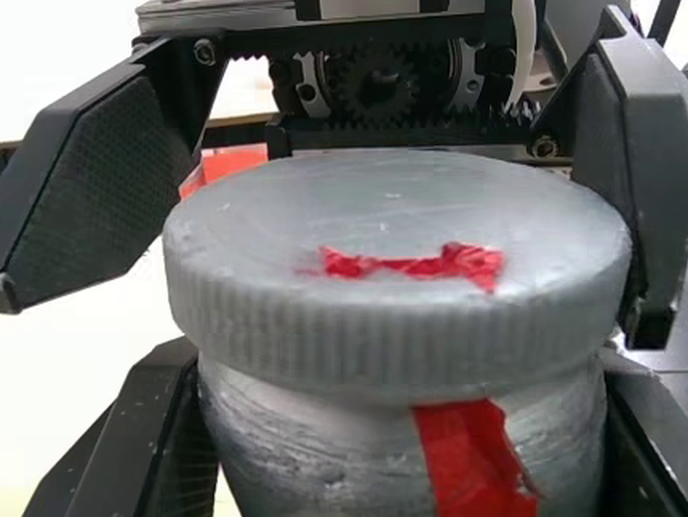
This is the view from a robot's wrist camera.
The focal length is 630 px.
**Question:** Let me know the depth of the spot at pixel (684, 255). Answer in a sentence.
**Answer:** The camera sees the spot at pixel (684, 255) at a depth of 6.5 centimeters.

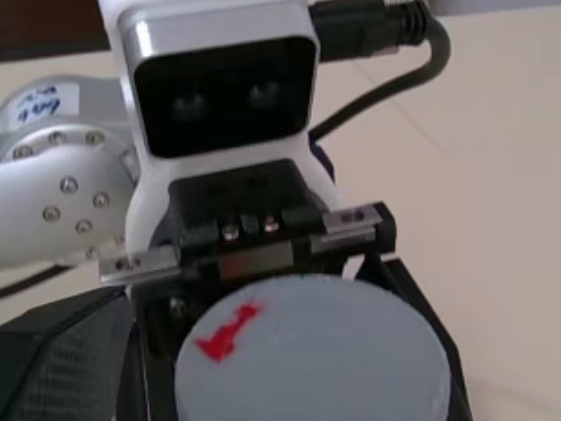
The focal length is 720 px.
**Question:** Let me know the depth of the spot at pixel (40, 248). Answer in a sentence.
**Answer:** The camera sees the spot at pixel (40, 248) at a depth of 26.0 centimeters.

